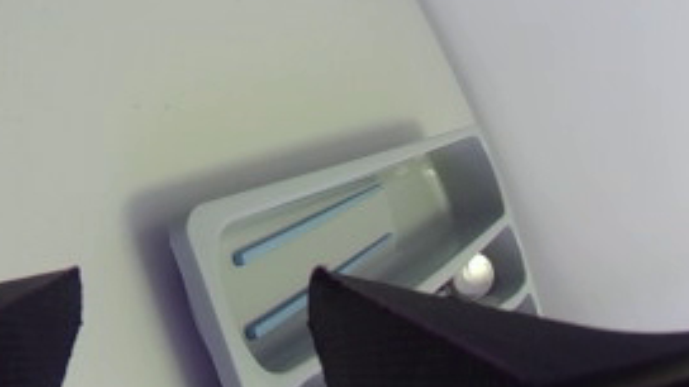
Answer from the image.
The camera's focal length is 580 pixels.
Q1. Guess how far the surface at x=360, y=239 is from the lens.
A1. 39.9 centimeters

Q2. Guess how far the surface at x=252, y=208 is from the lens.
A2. 25.7 centimeters

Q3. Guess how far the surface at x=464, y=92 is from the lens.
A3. 74.4 centimeters

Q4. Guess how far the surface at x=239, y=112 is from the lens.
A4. 33.2 centimeters

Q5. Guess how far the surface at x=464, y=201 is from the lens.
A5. 52.6 centimeters

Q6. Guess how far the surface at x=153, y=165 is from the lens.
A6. 26.4 centimeters

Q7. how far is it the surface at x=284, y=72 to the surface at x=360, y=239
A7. 12.6 centimeters

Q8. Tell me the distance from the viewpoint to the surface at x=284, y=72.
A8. 38.9 centimeters

